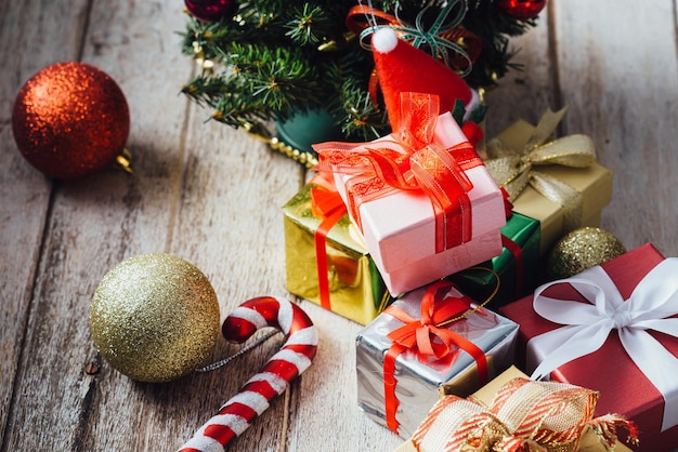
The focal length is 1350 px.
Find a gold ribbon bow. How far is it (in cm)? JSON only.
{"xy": [543, 155], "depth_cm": 69.0}
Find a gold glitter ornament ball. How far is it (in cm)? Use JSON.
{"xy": [155, 317], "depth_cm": 63.2}
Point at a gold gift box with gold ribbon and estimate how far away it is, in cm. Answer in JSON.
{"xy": [550, 176], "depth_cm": 68.6}
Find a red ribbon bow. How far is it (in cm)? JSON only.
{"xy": [411, 170], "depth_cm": 61.3}
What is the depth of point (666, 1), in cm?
85.4
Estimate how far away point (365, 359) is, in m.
0.625
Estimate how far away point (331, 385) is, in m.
0.672
